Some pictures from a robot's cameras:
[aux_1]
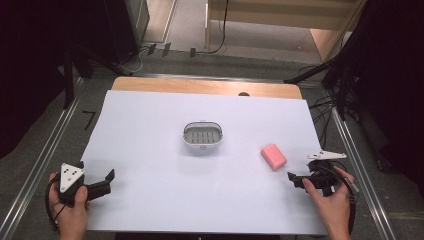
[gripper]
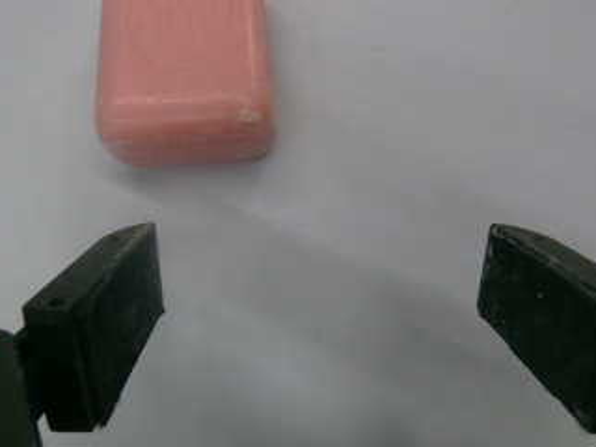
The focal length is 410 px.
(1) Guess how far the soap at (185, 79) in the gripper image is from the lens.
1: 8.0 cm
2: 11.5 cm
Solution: 2: 11.5 cm
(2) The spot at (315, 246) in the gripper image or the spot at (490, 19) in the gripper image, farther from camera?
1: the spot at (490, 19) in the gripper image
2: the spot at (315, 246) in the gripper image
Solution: 1: the spot at (490, 19) in the gripper image
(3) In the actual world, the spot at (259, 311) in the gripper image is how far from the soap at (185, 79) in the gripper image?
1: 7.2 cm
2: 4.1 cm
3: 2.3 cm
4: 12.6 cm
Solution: 1: 7.2 cm
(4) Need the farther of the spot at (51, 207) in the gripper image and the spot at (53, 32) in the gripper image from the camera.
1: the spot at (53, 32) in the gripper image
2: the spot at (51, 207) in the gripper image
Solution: 1: the spot at (53, 32) in the gripper image
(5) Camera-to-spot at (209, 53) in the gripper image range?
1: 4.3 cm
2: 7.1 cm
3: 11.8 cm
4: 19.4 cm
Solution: 3: 11.8 cm
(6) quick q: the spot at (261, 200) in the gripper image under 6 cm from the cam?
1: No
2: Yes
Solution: 1: No
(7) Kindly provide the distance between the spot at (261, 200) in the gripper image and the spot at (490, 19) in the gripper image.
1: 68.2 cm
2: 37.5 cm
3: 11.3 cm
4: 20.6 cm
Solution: 3: 11.3 cm
